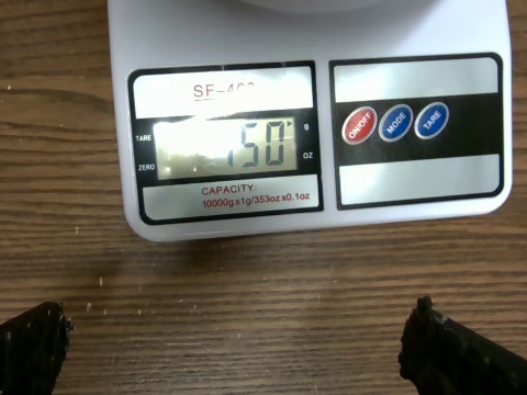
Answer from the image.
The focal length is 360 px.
Estimate the display located at column 204, row 148's real width, not how big it looks in the image. Use m. Round it.
Answer:
0.02
Not the pixel distance, the real one: how far is the scale located at column 314, row 116 from the display located at column 204, row 148, in m? Round it.
Answer:
0.04
Can u tell how long the display located at column 204, row 148 is
Use m. Round it.
Answer:
0.05
